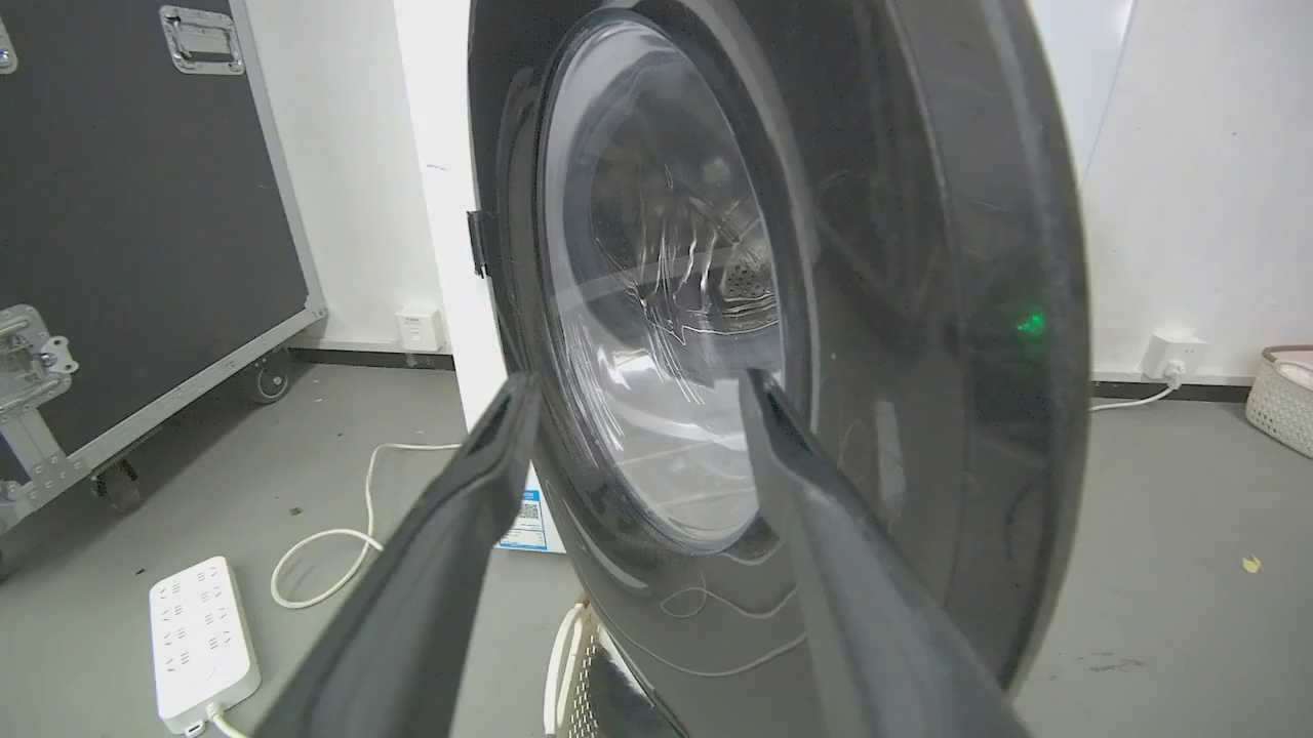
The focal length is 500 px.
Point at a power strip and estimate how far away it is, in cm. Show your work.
Position in the image: (207, 672)
Opposite edges: (153, 659), (249, 634)
Size in pixels = √((249 − 153)² + (659 − 634)²) = 99 px
True size ≈ 10.8 cm
Distance = focal length × true size / size in pixels = 500 × 10.8 / 99 = 54.5 cm
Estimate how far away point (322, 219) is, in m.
1.11
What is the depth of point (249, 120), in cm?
96.3
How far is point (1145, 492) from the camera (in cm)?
82.8
